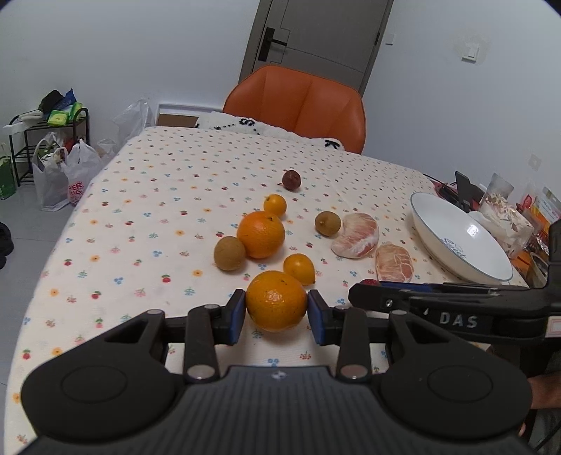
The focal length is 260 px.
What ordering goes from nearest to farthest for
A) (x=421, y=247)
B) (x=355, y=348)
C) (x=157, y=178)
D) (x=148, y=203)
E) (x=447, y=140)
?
(x=355, y=348) < (x=148, y=203) < (x=157, y=178) < (x=421, y=247) < (x=447, y=140)

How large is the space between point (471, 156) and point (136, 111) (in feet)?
5.528

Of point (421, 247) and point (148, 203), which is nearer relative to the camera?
point (148, 203)

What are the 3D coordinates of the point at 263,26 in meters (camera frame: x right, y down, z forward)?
(-0.092, -1.256, 1.209)

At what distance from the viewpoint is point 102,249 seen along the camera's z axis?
0.180 m

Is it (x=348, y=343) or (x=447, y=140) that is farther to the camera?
(x=447, y=140)

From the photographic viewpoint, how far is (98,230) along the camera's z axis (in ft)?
0.636

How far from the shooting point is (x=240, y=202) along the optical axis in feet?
0.940

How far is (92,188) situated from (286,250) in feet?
0.748

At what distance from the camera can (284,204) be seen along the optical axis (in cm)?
27.2

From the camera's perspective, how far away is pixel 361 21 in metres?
1.260

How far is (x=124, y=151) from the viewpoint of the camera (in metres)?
0.321

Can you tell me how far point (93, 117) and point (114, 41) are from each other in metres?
0.526

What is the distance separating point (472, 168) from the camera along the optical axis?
879 mm

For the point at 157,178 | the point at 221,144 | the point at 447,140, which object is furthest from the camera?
the point at 447,140

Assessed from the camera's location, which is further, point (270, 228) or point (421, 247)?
point (421, 247)

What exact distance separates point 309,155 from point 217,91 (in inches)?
51.07

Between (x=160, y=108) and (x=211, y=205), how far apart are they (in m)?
1.515

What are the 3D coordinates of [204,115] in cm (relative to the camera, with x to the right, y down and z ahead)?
(-23.2, -37.5, 74.2)

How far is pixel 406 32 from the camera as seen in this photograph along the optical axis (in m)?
1.121

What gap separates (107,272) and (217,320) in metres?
0.119

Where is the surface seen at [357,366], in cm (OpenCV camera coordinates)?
(2.2, 3.6, 6.2)

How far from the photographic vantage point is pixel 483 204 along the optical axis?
467 mm
